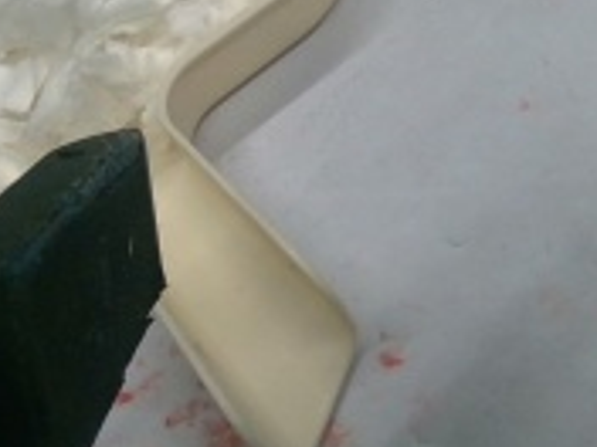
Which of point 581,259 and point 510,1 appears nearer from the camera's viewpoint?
point 581,259

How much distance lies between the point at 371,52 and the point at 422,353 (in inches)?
3.11

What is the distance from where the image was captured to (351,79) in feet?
0.588

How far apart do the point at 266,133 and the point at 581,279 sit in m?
0.081

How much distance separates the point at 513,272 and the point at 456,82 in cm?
5.1

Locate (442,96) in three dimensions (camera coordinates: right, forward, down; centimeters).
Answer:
(3.4, 16.9, -3.0)

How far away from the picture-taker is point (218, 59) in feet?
0.570

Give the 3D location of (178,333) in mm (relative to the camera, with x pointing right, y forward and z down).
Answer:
(-24, 156, 23)

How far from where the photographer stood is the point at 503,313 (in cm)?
14.0

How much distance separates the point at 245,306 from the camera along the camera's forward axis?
15.7cm

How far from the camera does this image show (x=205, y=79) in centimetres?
17.6

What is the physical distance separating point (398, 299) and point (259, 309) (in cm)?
2.9

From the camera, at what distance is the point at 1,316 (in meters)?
0.074

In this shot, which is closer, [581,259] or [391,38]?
[581,259]

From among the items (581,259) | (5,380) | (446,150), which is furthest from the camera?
(446,150)

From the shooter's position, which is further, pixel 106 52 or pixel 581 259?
pixel 106 52

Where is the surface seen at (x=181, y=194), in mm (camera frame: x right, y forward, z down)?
(-26, 175, -7)

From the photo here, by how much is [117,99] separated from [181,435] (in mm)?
76

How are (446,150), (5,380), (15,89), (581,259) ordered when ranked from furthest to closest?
1. (15,89)
2. (446,150)
3. (581,259)
4. (5,380)

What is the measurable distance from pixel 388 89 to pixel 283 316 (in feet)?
0.199

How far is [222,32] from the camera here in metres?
0.169

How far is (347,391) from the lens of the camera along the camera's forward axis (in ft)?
0.465

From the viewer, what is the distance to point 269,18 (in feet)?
0.574
